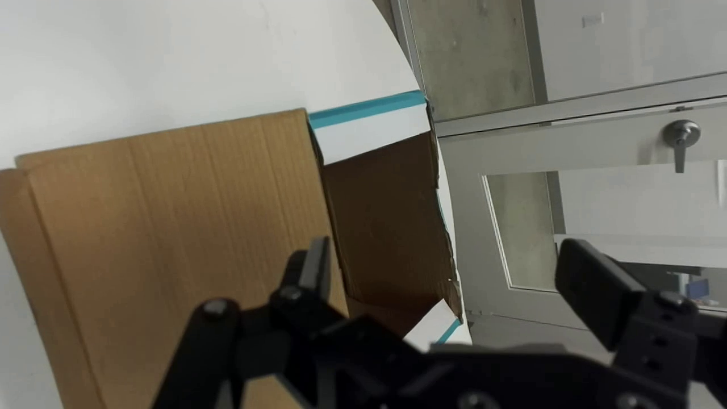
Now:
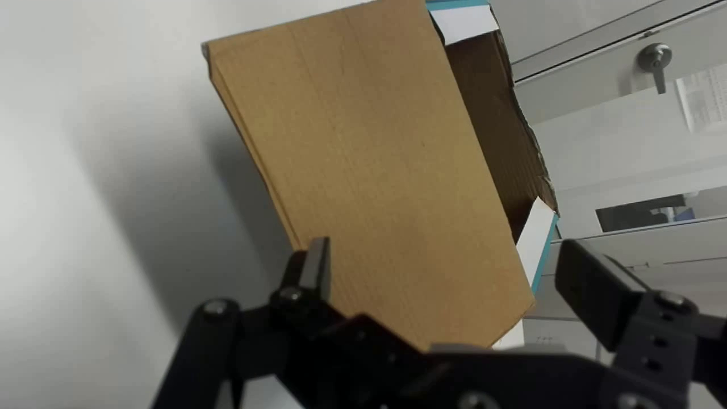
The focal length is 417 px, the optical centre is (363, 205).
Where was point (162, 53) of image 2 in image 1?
[62, 104]
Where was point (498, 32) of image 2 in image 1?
[432, 132]
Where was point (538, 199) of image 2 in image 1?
[443, 301]
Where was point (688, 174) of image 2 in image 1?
[706, 248]
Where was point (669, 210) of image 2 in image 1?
[683, 276]
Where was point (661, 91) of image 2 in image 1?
[679, 170]
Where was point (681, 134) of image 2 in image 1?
[710, 206]
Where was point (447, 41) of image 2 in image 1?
[328, 161]
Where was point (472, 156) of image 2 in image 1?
hidden
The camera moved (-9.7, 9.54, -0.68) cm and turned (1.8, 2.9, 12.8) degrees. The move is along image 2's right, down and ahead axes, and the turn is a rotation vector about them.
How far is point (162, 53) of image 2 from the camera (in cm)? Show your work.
Same point in image 1: (62, 104)
Lens distortion: small
With the camera's turn undone = (62, 104) rotated by (-1.8, -2.9, -12.8) degrees = (16, 188)
Disparity in x = 16 - 162 = -146 px
Pixels from centre = 16 - 363 = -347 px
Depth = (focal length × move right - pixels from centre × move ahead) / disparity = (417 × (-9.7) - (-347) × (-0.68)) / (-146) = (-4044.9 - 235.96) / (-146) = -4280.86 / (-146) = 29.3 cm
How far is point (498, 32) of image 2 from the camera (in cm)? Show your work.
Same point in image 1: (432, 132)
Lens distortion: small
With the camera's turn undone = (432, 132) rotated by (-1.8, -2.9, -12.8) degrees = (394, 135)
Disparity in x = 394 - 498 = -104 px
Pixels from centre = 394 - 363 = 31 px
Depth = (focal length × move right - pixels from centre × move ahead) / disparity = (417 × (-9.7) - 31 × (-0.68)) / (-104) = (-4044.9 - (-21.08)) / (-104) = -4023.82 / (-104) = 38.7 cm
